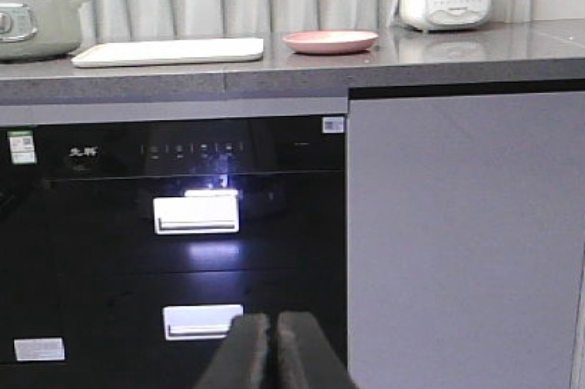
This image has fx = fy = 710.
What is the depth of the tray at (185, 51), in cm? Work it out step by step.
Real size ~ 37.5 cm
Edge pixels: (74, 56), (263, 48)
Apparent size = sqrt((263 - 74)**2 + (56 - 48)**2) = 189 px
Distance = focal length * real size / apparent size = 710 * 37.5 / 189 = 140.9 cm
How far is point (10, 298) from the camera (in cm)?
144.4
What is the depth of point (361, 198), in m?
1.357
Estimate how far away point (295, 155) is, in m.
1.336
